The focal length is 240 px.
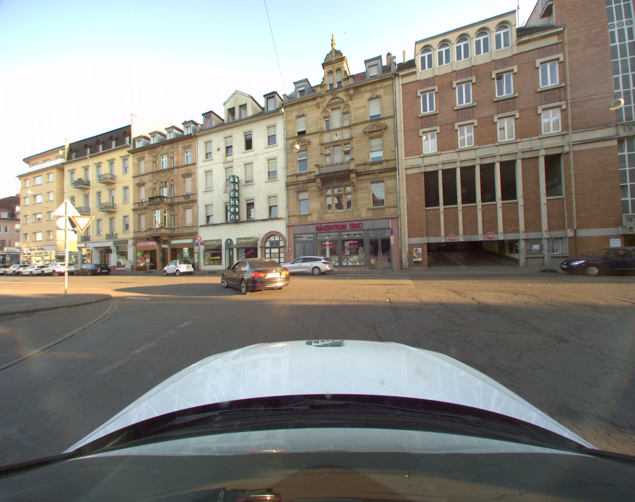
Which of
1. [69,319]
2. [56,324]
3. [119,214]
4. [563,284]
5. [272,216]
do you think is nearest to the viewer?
[56,324]

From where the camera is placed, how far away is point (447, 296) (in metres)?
7.44

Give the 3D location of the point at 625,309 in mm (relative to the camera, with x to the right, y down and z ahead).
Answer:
(7065, 1370, 5528)

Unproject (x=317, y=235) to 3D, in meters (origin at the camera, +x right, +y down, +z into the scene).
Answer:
(-0.44, -1.32, 22.71)

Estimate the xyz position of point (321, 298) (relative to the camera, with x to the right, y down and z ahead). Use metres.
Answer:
(-0.01, 1.59, 7.89)

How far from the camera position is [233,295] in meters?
9.34

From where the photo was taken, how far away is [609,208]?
51.6 feet

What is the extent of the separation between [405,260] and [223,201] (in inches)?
794

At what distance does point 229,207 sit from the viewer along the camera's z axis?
27.0 metres

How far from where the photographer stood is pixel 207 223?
27.5 meters

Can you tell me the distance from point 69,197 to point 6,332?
151 feet

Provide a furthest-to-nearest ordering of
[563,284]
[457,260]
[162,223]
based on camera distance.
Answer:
[162,223]
[457,260]
[563,284]

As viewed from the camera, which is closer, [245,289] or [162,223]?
[245,289]

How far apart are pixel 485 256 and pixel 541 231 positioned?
270 inches

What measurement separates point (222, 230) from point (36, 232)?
39.5 metres

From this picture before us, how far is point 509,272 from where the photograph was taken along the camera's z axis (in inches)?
602

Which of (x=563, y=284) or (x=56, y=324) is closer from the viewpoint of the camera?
(x=56, y=324)

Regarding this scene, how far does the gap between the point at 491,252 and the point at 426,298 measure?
22.6 m

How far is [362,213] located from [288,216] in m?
7.41

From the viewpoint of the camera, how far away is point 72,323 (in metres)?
6.24

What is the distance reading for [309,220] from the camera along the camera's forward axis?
23024mm

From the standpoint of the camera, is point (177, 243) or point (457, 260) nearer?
point (457, 260)

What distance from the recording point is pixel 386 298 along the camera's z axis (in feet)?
24.2
